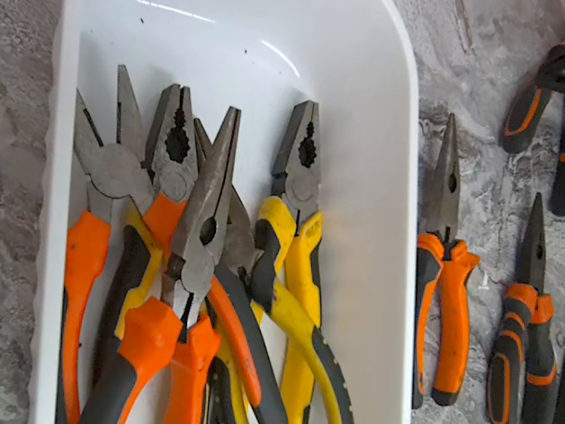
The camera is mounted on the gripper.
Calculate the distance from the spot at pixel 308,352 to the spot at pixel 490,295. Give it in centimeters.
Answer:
Looks like 20 centimeters.
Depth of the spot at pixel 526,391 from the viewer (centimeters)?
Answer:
It's about 41 centimeters away.
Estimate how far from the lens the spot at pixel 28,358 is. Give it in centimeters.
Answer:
Somewhere near 21 centimeters.
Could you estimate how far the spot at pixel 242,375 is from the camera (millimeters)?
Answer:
Roughly 231 millimeters.
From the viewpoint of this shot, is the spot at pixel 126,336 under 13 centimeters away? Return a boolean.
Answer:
False
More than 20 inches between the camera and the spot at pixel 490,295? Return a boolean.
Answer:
False
